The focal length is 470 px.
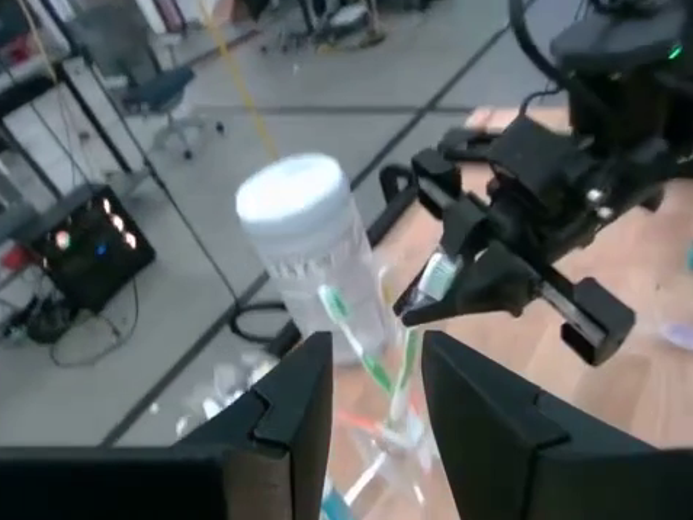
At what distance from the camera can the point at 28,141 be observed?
9.366 ft

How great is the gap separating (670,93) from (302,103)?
142.02 inches

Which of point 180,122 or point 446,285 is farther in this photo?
point 180,122

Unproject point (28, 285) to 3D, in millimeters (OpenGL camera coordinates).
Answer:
(-1720, -137, -2463)

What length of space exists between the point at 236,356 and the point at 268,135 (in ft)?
6.560

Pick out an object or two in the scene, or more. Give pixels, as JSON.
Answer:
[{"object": "wrapped green-bristled toothbrush", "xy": [374, 360]}]

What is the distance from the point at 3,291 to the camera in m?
2.471

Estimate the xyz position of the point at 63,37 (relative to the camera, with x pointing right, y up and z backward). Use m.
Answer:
(-1.579, 1.242, -2.554)

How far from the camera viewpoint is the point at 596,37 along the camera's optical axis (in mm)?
267

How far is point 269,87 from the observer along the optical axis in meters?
4.155

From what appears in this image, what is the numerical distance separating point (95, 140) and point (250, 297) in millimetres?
2051

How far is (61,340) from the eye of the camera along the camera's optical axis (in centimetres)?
222.6

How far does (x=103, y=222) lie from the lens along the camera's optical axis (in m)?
2.331

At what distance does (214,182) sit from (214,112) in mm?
1372

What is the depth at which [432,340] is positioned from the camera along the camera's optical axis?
100mm

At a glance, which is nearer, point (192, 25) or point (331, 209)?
point (331, 209)

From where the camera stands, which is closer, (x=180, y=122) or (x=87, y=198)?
(x=87, y=198)

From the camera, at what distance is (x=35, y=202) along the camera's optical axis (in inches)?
96.19
